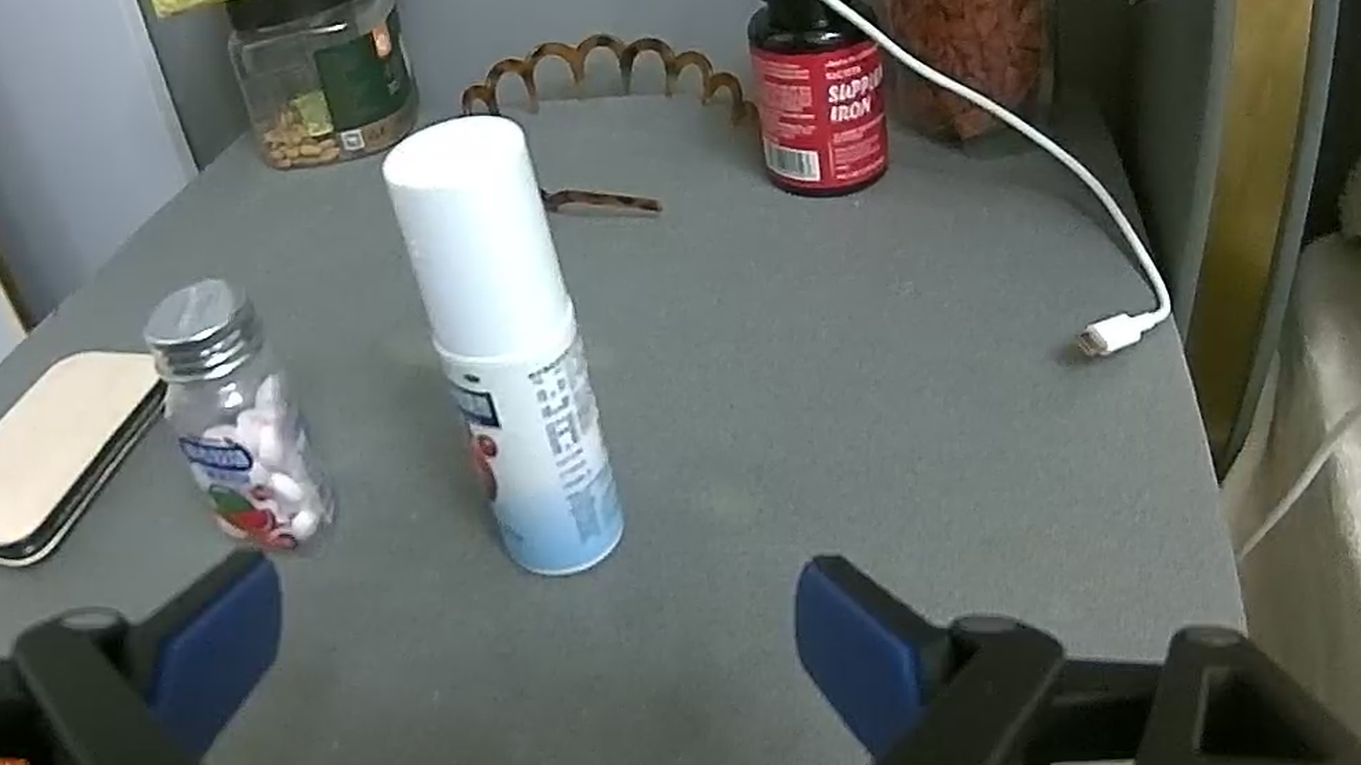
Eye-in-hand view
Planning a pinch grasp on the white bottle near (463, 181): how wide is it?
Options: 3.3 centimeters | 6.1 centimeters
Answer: 3.3 centimeters
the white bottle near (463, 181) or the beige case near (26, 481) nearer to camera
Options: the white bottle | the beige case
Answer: the white bottle
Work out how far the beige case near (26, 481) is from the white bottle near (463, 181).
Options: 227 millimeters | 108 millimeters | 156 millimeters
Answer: 227 millimeters
